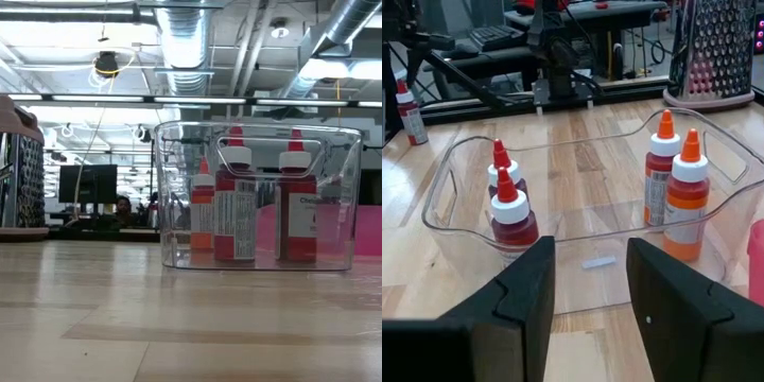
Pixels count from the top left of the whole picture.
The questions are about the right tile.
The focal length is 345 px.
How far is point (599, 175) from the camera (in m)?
0.48
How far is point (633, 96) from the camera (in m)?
0.75
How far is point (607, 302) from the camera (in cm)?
29.2
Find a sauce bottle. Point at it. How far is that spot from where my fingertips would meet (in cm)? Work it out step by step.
Where the fingertips would meet: at (592, 251), depth ≈ 10.9 cm
Sauce bottle: at (411, 114), depth ≈ 63.4 cm
Forward = object depth - fingertip depth = 63.4 - 10.9 = 52.5 cm
Right of the fingertips ≈ -28.5 cm
Down from the fingertips ≈ -16.1 cm
Distance = sqrt(forward^2 + right^2 + down^2) = sqrt(52.5^2 + (-28.5)^2 + (-16.1)^2) = 61.9 cm
